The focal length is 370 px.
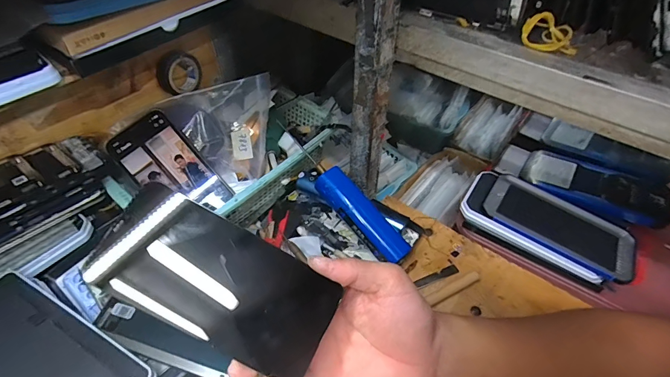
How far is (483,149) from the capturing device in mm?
693

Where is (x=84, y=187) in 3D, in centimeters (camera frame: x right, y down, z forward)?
(-26.2, -0.1, 38.3)

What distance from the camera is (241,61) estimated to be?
21.55 inches

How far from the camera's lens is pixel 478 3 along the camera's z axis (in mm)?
319

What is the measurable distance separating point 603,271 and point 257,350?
39.2 centimetres

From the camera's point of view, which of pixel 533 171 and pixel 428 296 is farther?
pixel 533 171

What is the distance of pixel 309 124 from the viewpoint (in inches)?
20.75

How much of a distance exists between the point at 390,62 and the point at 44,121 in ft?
1.211

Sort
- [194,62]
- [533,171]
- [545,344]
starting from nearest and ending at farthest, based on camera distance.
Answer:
[545,344] < [194,62] < [533,171]

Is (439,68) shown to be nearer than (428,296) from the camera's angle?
Yes

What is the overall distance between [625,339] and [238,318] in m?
0.305

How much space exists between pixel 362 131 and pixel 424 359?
0.808ft

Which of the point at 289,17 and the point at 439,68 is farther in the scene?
the point at 289,17

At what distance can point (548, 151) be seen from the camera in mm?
569

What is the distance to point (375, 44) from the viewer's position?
341 mm

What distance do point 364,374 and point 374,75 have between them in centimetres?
26.8

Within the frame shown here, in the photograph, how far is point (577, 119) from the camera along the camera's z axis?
0.299 metres

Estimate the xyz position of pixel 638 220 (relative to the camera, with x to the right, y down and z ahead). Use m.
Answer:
(0.379, 0.040, 0.455)

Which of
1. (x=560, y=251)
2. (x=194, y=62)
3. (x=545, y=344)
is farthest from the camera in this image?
(x=194, y=62)

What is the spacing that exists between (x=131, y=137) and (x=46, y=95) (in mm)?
88

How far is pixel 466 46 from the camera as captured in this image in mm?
322

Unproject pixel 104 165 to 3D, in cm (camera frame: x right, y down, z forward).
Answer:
(-24.9, -2.4, 39.5)

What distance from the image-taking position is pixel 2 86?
29.0 cm
